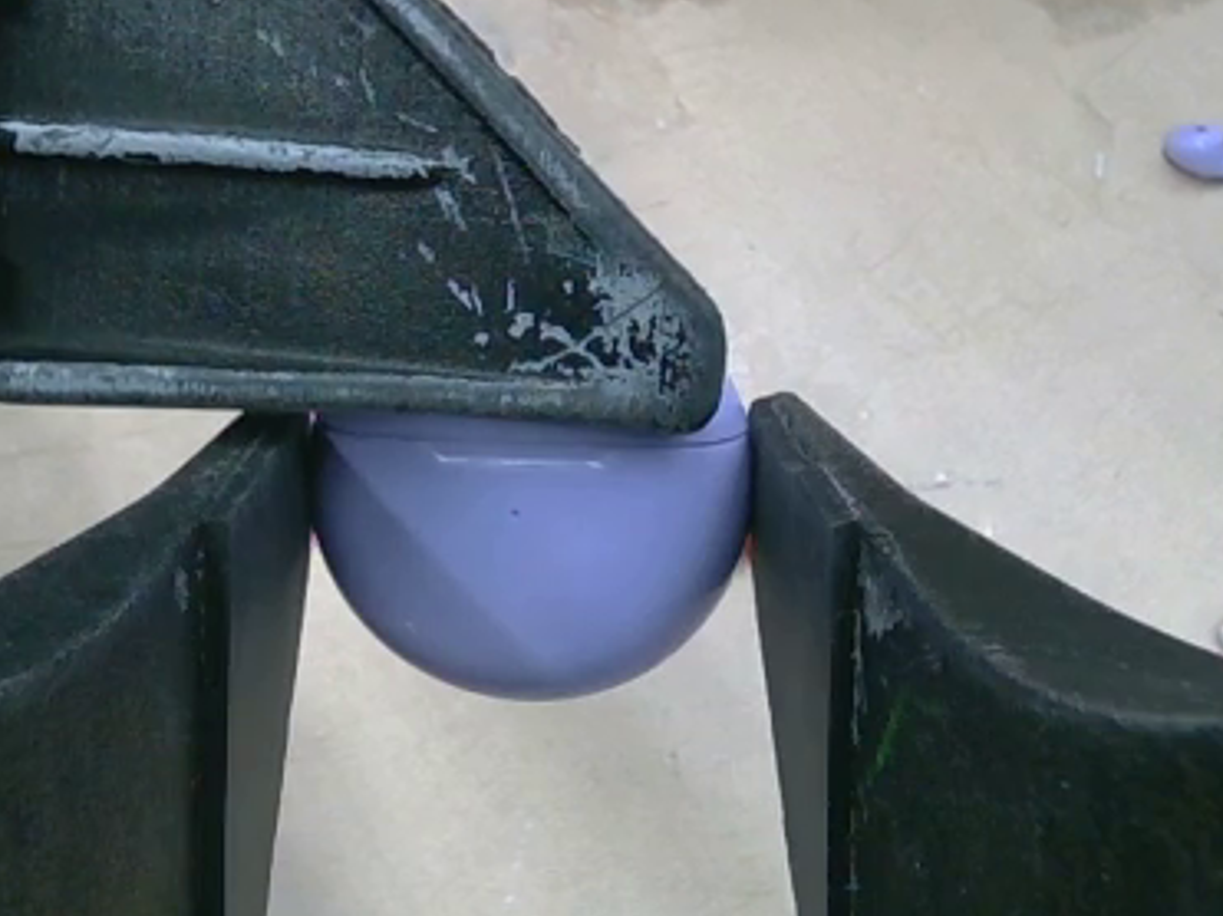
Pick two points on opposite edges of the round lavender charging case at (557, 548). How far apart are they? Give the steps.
Real span ≈ 4.4 cm
Endpoints: (330, 566), (744, 535)
Span in pixels = √((744 − 330)² + (566 − 535)²) = 415 px
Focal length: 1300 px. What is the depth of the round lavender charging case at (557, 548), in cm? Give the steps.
Depth = focal length × real span ÷ span in pixels = 1300 × 4.4 ÷ 415 = 13.8 cm
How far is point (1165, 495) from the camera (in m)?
0.308
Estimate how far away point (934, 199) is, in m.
0.357
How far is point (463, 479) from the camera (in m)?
0.134
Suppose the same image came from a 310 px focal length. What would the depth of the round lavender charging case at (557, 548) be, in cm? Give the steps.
Depth = focal length × real span ÷ span in pixels = 310 × 4.4 ÷ 415 = 3.3 cm
